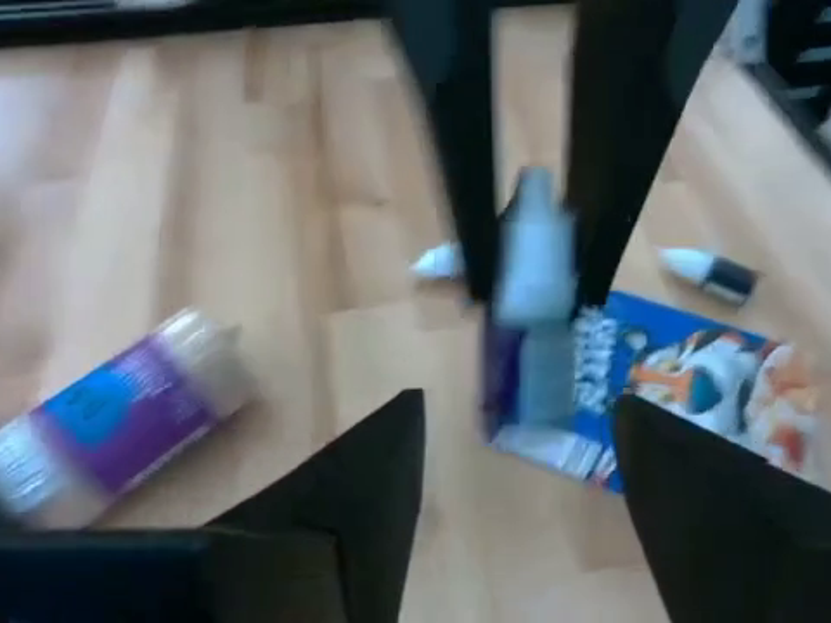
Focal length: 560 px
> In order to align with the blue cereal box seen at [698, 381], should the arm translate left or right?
right
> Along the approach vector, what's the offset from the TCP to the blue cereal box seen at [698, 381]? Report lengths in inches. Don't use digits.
four inches
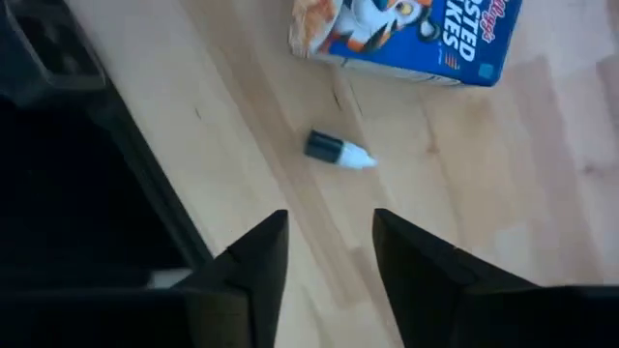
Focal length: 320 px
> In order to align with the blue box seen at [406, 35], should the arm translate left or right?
right
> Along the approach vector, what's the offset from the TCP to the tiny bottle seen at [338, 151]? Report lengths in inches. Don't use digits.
four inches
